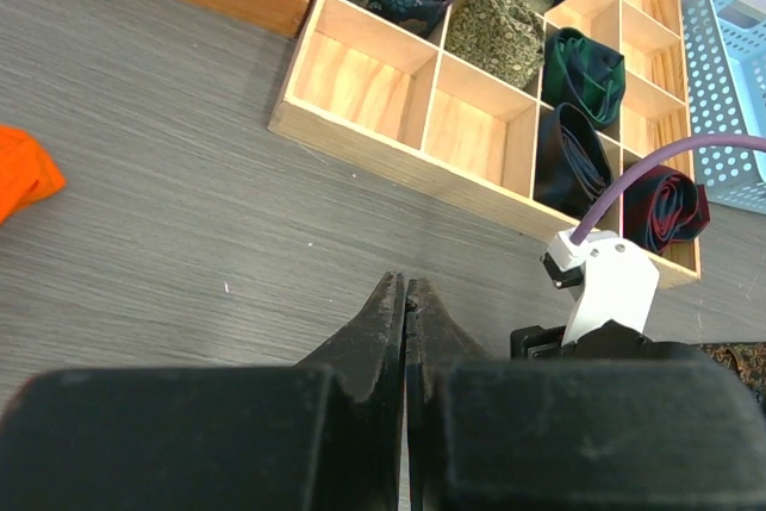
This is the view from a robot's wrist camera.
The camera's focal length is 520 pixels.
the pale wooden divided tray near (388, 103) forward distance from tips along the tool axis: 29.9 cm
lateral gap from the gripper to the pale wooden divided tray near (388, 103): Left 1.8 cm
